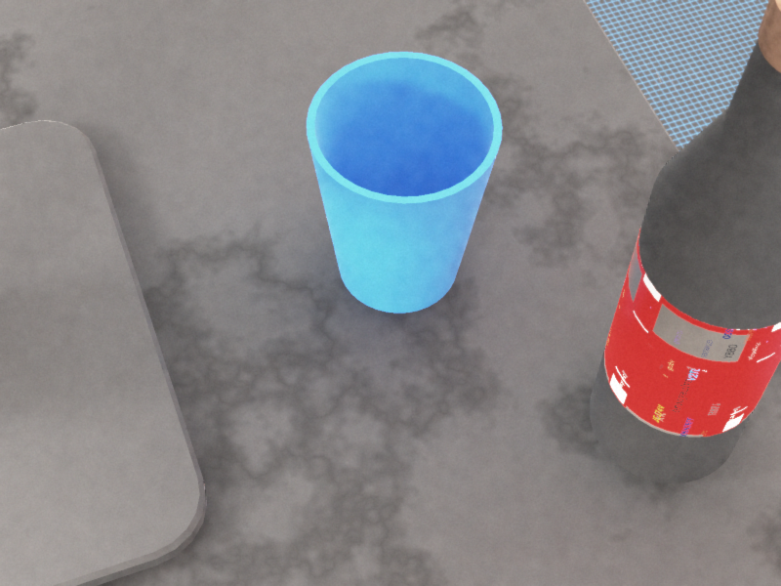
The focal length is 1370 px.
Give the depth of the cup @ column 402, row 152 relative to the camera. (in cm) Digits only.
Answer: 56.6
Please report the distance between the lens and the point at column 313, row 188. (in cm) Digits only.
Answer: 60.6
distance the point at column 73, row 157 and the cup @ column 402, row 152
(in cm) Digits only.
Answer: 14.8
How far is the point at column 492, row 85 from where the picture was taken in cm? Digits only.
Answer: 64.1
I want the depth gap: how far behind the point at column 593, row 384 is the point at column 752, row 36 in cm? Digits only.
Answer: 108.6
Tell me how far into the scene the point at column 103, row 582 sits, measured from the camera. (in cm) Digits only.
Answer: 50.3
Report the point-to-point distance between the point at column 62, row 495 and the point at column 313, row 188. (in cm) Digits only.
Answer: 17.7
